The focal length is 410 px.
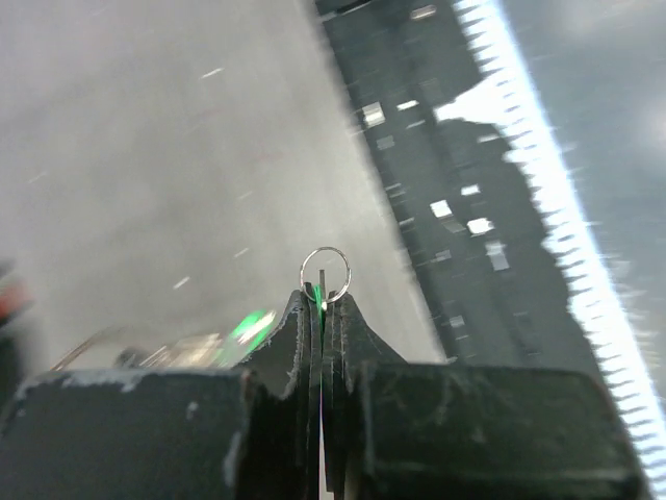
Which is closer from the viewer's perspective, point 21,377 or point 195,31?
point 21,377

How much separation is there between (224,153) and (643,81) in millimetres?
338

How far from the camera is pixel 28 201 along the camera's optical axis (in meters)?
0.373

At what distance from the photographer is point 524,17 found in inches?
12.57

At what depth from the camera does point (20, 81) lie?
37.2cm

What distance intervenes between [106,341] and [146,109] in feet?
0.690

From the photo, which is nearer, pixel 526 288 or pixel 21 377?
pixel 21 377

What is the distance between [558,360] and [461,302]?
0.285 ft

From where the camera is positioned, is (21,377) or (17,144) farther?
(17,144)

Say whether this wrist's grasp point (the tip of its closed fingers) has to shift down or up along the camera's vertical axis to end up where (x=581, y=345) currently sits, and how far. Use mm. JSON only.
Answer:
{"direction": "down", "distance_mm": 55}

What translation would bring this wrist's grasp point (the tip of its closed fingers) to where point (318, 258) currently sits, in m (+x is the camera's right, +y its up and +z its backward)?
(-0.009, 0.013, -0.194)

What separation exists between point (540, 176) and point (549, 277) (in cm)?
8.0

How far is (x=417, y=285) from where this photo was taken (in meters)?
0.334

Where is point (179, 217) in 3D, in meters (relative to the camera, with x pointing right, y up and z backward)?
(-0.135, 0.031, -0.357)

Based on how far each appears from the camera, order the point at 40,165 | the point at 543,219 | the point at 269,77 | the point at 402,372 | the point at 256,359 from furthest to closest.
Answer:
the point at 40,165
the point at 269,77
the point at 543,219
the point at 256,359
the point at 402,372

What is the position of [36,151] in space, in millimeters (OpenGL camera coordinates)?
(-273, 92, -371)

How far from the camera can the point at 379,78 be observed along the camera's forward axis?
0.334 m

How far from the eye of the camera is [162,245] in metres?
0.359

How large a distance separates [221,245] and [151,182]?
0.085 meters

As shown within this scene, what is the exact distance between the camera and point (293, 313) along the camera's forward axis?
0.117 metres

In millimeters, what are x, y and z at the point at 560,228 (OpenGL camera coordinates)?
(178, 19, -318)

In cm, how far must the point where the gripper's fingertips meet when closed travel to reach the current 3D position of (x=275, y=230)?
20.7

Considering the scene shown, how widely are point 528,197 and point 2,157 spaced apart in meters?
0.466

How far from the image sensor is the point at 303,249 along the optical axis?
34.5 cm

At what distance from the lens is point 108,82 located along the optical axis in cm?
36.2

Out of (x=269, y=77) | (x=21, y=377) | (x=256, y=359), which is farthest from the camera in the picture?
(x=269, y=77)

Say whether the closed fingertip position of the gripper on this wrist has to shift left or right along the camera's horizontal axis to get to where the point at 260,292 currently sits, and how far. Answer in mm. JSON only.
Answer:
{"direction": "left", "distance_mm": 59}
